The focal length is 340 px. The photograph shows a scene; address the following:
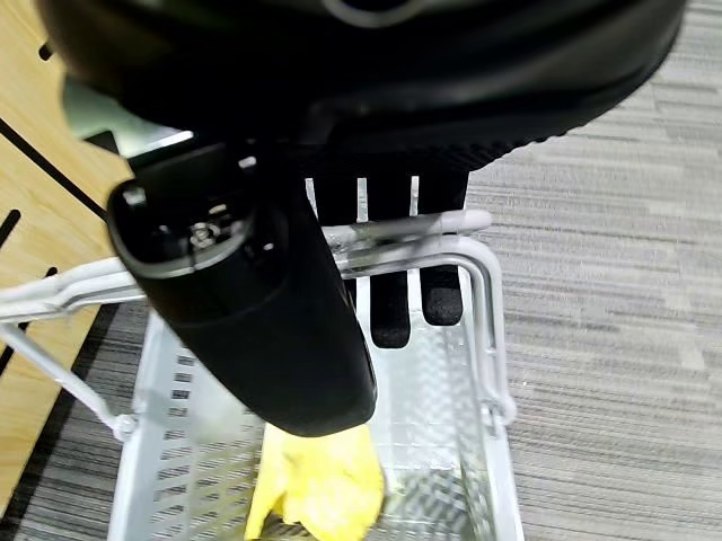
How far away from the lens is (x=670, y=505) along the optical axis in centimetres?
51.1

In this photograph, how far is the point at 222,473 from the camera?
0.317m

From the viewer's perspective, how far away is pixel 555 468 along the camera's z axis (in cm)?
54.3

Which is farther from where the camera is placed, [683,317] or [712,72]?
[712,72]

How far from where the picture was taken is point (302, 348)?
64 millimetres

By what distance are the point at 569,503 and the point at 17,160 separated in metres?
0.938

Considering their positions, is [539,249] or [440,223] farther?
[539,249]

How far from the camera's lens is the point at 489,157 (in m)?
0.077

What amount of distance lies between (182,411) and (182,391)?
0.017 m

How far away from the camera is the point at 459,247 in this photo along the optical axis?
0.109m

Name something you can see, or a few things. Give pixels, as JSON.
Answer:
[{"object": "handle", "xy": [406, 231]}]

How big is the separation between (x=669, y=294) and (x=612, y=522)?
1.445 ft

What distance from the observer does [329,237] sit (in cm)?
10.5

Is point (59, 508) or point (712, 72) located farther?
point (712, 72)

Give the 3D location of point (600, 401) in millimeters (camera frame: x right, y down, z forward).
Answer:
(414, 207, 585)

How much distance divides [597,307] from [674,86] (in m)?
0.800

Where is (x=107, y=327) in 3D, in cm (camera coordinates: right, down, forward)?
(-49.8, 8.9, 66.8)

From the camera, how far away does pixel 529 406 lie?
587mm
